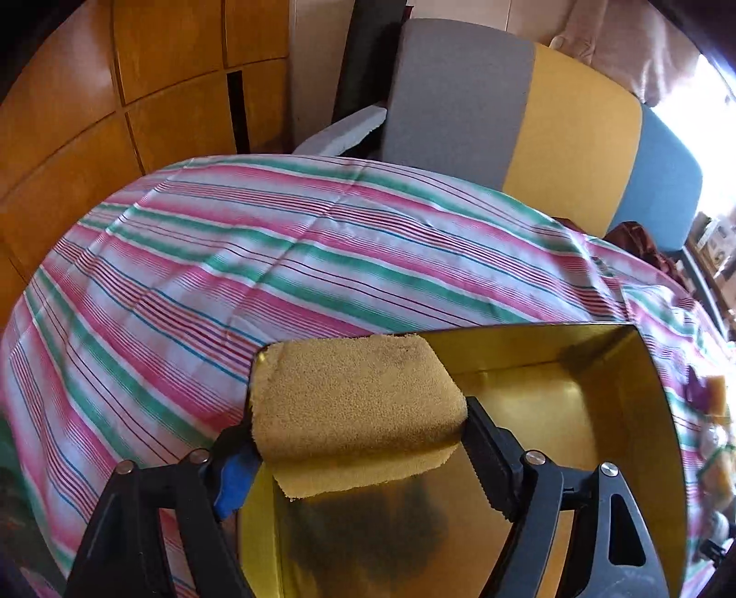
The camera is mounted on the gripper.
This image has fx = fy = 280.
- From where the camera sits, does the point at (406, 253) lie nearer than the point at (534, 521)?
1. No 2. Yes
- 1
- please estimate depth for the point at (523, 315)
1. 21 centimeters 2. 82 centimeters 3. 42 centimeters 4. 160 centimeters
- 1
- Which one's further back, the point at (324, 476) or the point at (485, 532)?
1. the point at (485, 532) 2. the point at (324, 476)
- 1
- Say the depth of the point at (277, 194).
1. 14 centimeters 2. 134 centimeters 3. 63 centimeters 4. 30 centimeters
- 4
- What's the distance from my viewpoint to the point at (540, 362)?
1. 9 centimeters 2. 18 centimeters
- 2
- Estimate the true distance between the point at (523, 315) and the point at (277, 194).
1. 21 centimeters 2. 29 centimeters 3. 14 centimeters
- 2
